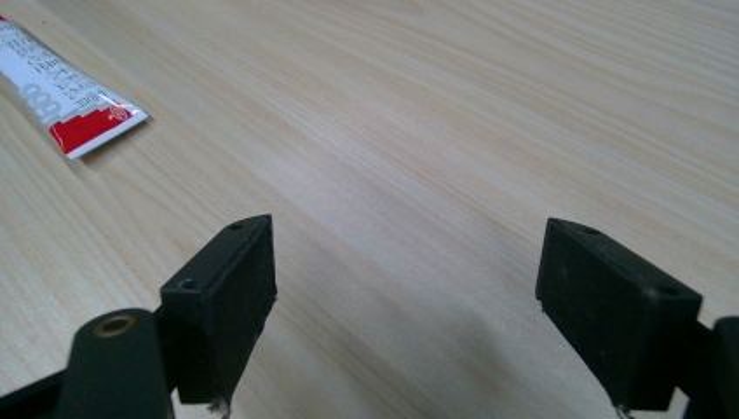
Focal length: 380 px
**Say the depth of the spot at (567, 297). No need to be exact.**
Roughly 86 mm

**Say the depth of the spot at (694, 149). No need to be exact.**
Roughly 161 mm

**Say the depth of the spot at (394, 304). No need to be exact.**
Roughly 128 mm

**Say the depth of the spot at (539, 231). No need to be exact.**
Roughly 142 mm

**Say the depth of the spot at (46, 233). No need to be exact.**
Roughly 142 mm

